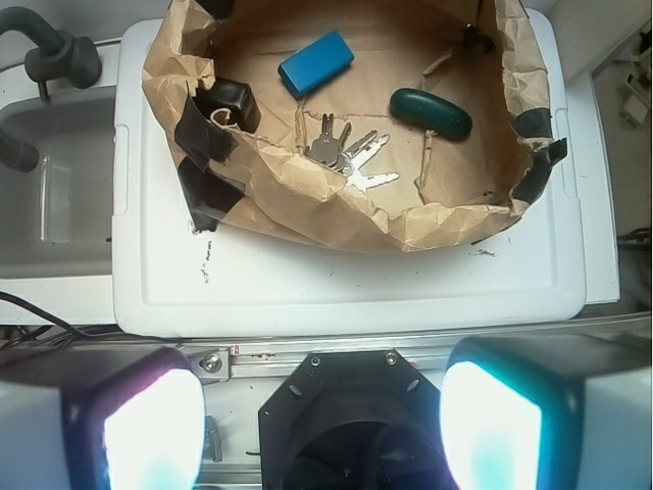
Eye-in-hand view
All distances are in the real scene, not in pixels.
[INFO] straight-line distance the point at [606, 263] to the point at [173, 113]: 396 mm
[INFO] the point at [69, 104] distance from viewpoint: 347 mm
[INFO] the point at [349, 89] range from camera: 304 mm
